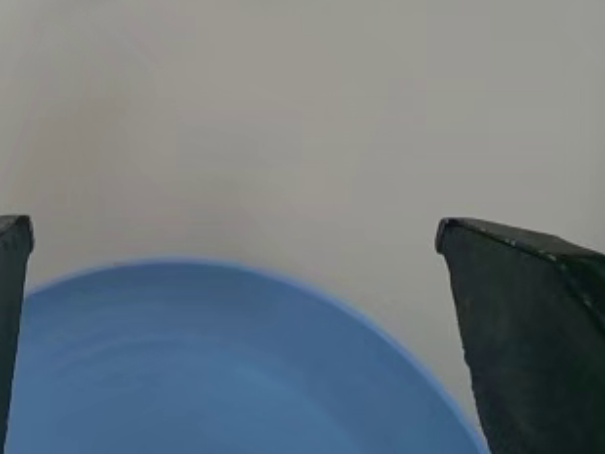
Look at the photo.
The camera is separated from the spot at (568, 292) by 0.079 meters.
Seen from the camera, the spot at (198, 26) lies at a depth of 0.298 meters.
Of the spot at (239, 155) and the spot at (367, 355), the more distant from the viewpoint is the spot at (239, 155).
